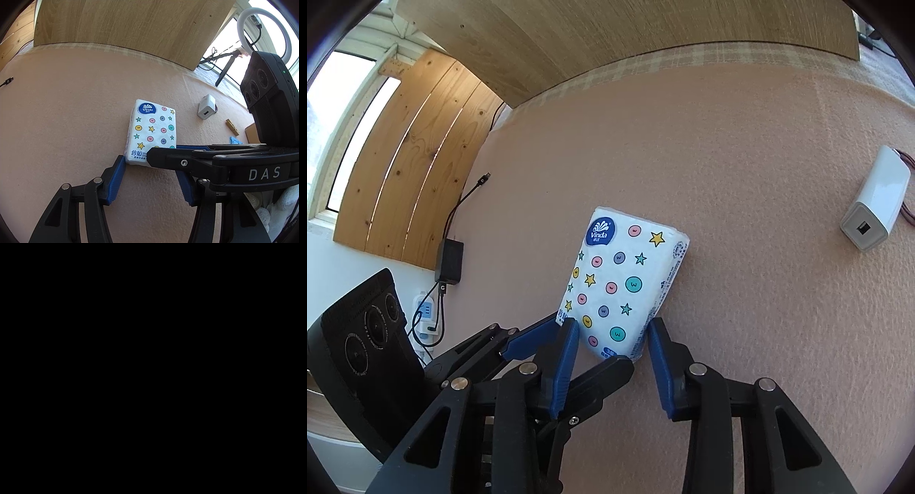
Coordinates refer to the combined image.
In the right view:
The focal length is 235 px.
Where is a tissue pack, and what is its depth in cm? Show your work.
Pixel: (624, 280)
Endpoints: (592, 351), (644, 219)
Size in pixels = sqrt((644 - 592)^2 + (351 - 219)^2) = 142 px
Actual size: about 7.1 cm
Depth = focal length * actual size / size in pixels = 235 * 7.1 / 142 = 11.8 cm
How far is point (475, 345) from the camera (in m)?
0.141
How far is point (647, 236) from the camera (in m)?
0.106
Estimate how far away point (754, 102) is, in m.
0.115
